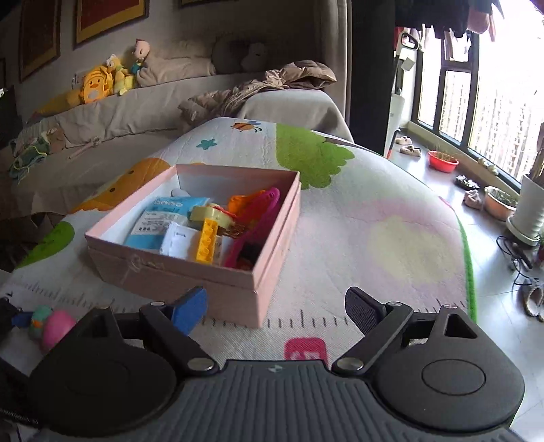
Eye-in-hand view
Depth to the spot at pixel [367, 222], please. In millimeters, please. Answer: I'd estimate 338 mm.
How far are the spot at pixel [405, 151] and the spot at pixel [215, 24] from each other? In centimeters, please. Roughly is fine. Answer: Just about 221 cm.
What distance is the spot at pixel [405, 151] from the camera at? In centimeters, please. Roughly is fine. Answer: It's about 239 cm away.
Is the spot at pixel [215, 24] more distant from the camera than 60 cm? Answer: yes
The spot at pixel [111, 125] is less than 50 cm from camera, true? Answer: no
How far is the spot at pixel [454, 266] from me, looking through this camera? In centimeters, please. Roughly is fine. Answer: Its depth is about 26 cm.
